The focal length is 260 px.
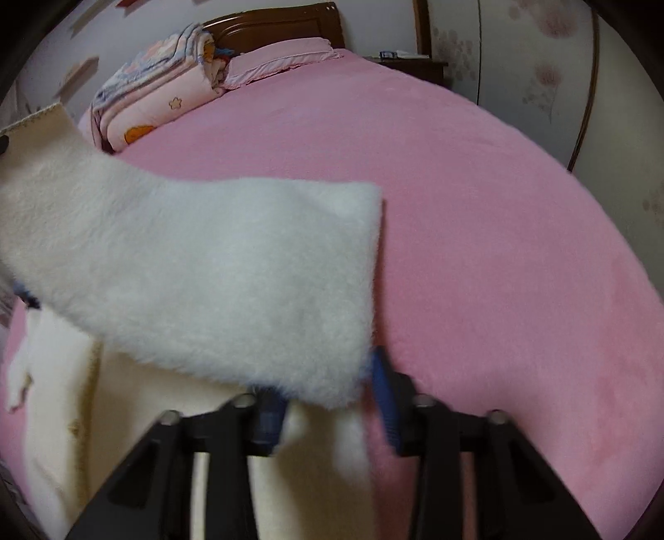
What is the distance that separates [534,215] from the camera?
0.176m

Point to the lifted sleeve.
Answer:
(198, 281)

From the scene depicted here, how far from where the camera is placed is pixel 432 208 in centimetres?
19.6

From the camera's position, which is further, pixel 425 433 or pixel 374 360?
pixel 374 360

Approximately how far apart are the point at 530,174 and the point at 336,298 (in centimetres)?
28.7

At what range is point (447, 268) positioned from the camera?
0.521 feet

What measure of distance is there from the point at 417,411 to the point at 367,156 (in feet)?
0.892

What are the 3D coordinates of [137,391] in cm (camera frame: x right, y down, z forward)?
(-15.0, 8.2, 14.0)

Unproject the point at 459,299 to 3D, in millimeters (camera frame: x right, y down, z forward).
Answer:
(78, 9, 145)

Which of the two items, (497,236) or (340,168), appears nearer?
(497,236)

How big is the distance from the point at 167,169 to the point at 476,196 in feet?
1.791

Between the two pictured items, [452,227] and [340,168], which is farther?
[340,168]

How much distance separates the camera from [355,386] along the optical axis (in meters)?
0.115

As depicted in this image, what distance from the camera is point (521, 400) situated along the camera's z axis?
0.100m

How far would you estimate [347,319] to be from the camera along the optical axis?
0.425 feet

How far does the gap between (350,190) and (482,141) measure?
23.7 cm

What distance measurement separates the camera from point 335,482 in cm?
9.8

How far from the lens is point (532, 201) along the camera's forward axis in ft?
0.619
